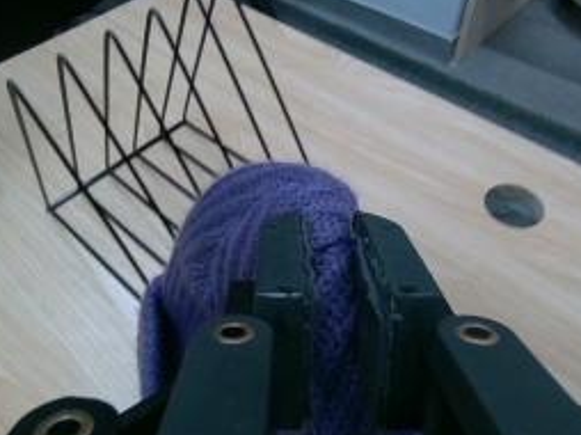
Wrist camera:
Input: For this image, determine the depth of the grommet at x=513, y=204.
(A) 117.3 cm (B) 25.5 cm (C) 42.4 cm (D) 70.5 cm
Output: (C)
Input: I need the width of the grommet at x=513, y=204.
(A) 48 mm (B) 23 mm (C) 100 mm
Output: (A)
